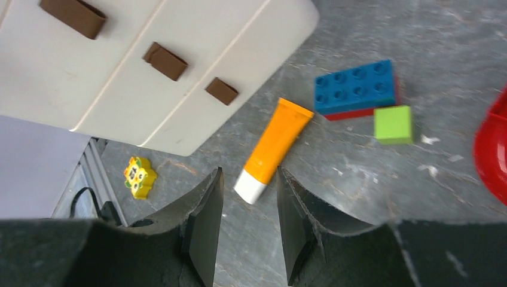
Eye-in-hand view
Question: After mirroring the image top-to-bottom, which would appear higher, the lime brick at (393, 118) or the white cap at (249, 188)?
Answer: The white cap.

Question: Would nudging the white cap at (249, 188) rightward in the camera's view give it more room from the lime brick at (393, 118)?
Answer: No.

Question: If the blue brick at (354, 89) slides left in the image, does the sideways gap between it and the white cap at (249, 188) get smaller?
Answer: Yes.

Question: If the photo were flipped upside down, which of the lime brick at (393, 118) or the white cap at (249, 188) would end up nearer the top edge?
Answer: The white cap.

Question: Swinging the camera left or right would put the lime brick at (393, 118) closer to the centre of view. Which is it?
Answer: Right.

